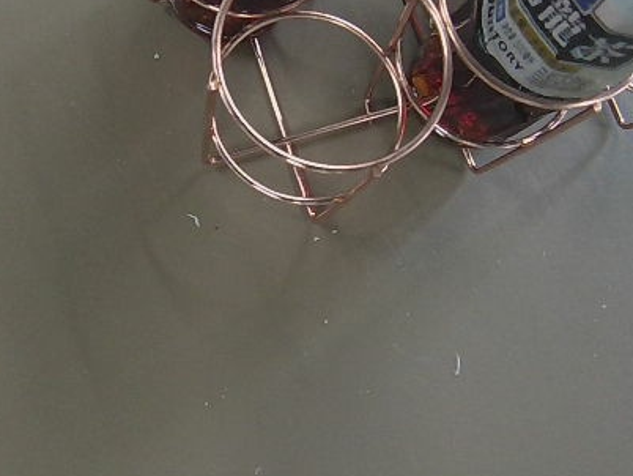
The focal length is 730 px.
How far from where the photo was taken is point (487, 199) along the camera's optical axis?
38.8 cm

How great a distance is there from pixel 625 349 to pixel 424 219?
0.123 m

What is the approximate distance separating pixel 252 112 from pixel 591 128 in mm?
184

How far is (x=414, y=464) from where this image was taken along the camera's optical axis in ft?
1.185

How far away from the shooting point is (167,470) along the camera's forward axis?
339 millimetres

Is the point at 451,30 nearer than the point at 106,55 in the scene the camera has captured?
Yes

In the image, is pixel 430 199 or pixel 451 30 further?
pixel 430 199

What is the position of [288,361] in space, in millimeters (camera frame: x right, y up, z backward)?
(-13, -60, -357)

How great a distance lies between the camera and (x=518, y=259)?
0.386 m

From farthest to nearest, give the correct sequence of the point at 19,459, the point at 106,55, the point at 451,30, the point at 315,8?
the point at 315,8
the point at 106,55
the point at 19,459
the point at 451,30

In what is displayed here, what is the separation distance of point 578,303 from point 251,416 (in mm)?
177

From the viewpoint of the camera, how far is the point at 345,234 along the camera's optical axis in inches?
14.61

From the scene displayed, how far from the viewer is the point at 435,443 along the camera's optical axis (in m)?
0.364

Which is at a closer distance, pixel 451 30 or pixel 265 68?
pixel 451 30

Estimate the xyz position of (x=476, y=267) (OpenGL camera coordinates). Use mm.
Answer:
(81, -15, -381)

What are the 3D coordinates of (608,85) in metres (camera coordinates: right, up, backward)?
(0.106, 0.055, -0.271)

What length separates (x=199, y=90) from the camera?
1.206 ft

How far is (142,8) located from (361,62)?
0.385 ft

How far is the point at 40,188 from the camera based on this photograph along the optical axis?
0.346m

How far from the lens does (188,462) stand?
342 mm

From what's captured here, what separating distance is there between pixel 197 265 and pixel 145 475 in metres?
0.099

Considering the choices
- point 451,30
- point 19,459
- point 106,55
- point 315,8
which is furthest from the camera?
point 315,8

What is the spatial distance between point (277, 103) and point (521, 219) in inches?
5.53
